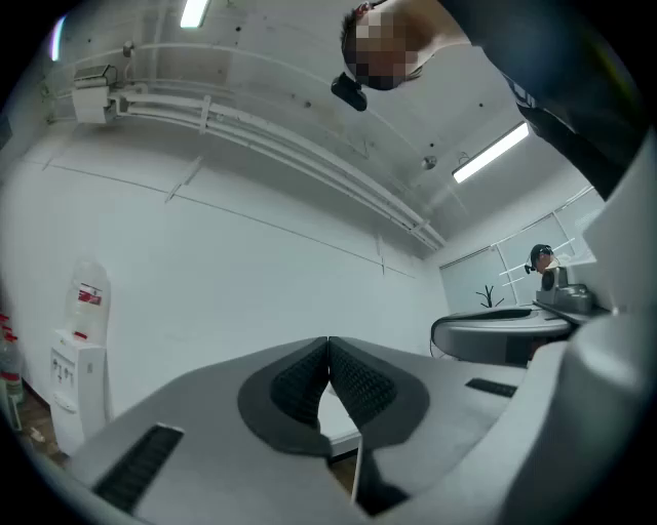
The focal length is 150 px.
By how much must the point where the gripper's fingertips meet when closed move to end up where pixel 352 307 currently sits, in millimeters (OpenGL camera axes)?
(256, -407, -1431)

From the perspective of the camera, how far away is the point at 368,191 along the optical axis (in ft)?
5.57

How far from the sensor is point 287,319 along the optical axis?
1179mm

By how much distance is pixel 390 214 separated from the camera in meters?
1.94

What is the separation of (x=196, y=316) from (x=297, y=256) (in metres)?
0.95

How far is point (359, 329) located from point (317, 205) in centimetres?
151.2

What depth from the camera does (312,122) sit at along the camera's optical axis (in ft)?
5.25

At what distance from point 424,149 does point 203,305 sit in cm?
323.0

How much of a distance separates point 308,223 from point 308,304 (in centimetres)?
87.4

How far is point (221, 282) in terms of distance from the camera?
40.24 inches

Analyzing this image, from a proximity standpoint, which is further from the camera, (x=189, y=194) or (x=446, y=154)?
(x=446, y=154)

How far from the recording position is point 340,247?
5.786 feet

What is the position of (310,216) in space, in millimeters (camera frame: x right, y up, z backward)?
(-186, 522, -1719)

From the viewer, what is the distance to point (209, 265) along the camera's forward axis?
3.342ft

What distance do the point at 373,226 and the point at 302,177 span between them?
125.4 cm

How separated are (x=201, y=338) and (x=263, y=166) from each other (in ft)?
6.22

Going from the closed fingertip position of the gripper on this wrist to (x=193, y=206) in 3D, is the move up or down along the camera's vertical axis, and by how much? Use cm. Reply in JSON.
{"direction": "up", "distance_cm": 54.9}

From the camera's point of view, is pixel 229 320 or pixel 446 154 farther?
pixel 446 154

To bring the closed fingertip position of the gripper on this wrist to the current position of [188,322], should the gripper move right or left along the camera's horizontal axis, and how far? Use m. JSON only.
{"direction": "left", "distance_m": 0.950}

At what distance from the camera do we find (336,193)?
2150 mm

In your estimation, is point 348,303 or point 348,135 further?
point 348,135

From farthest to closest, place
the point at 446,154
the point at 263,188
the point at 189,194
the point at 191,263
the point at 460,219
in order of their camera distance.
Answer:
the point at 460,219 > the point at 446,154 > the point at 263,188 > the point at 189,194 > the point at 191,263

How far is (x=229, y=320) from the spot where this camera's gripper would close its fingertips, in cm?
116.0

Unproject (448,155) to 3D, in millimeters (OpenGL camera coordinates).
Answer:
(1892, 1678, -1757)

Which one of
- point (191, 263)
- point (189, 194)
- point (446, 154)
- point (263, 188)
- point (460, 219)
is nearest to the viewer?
point (191, 263)

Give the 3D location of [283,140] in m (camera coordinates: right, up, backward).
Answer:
(-0.414, 1.173, -1.237)

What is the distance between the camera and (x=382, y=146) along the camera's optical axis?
191.8cm
